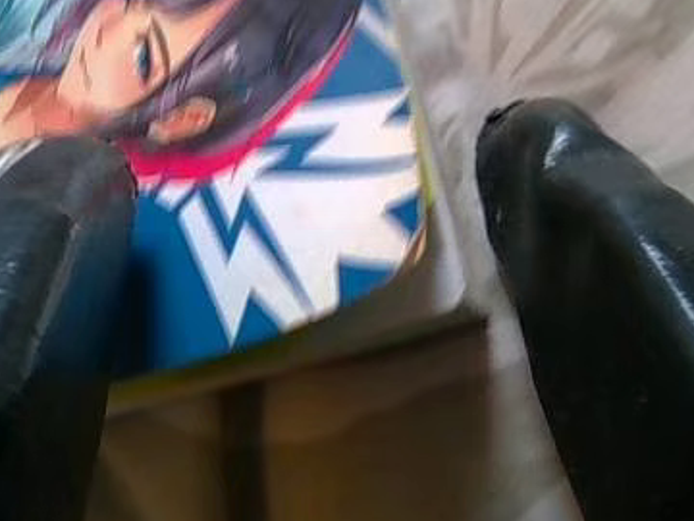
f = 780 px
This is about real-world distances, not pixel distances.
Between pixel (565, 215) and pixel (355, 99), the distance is 0.04 metres.
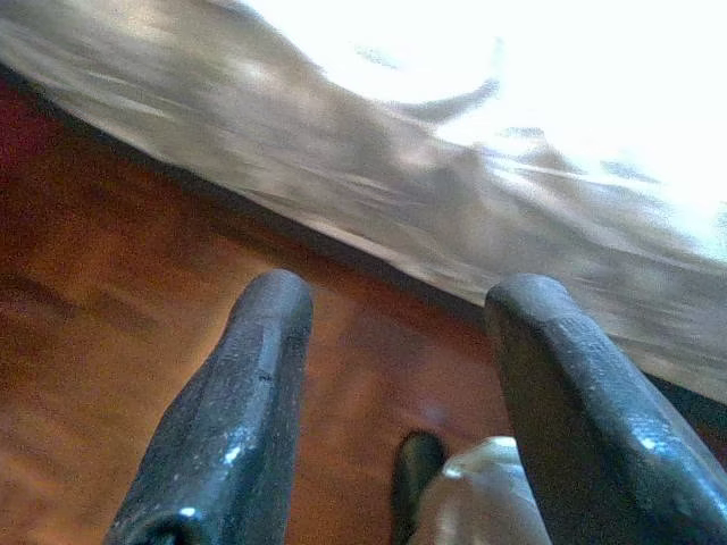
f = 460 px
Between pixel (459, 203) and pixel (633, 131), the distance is 0.12 metres.
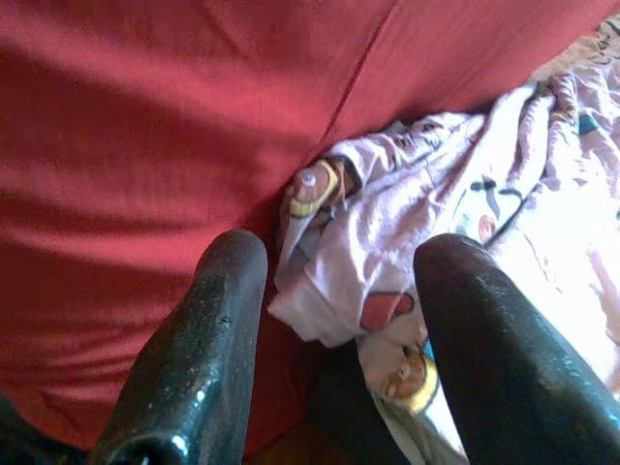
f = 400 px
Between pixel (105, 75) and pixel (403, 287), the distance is 0.30 metres.
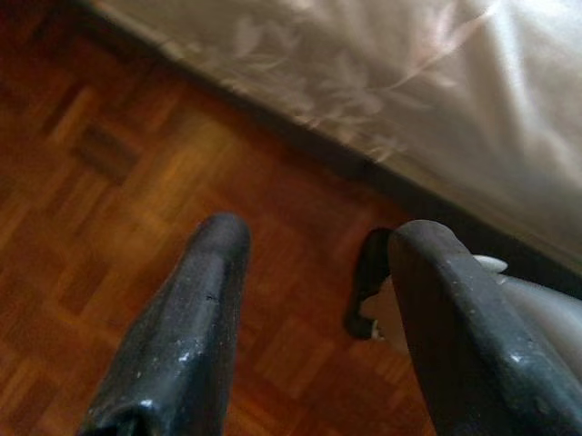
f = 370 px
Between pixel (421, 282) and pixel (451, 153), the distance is 0.22 metres.
